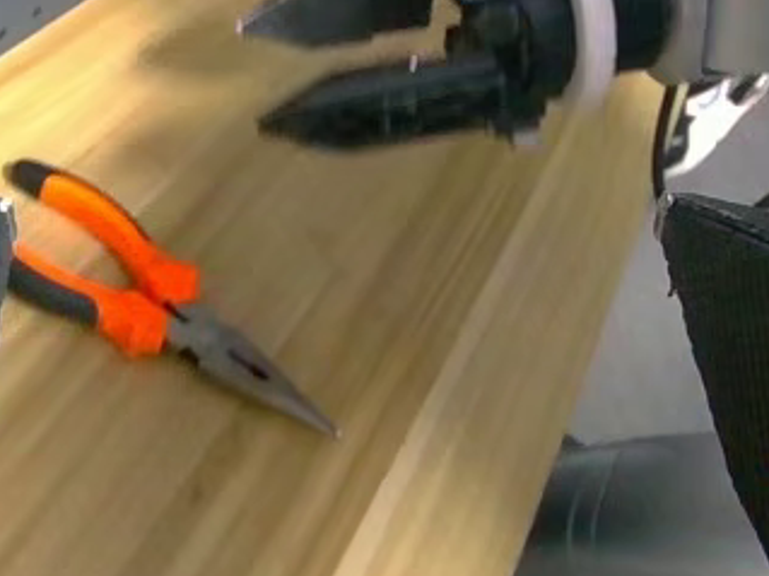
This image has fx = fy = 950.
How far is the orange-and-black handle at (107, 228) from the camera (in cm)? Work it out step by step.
True span ≈ 9.0 cm
Opposite edges: (24, 160), (193, 299)
Span in the image = √((193 - 24)² + (299 - 160)²) = 219 px
Depth = focal length · true span / span in the image = 950 · 9.0 / 219 = 39.0 cm
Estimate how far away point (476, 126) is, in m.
0.319
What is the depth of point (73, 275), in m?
0.346
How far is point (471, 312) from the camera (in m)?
0.405
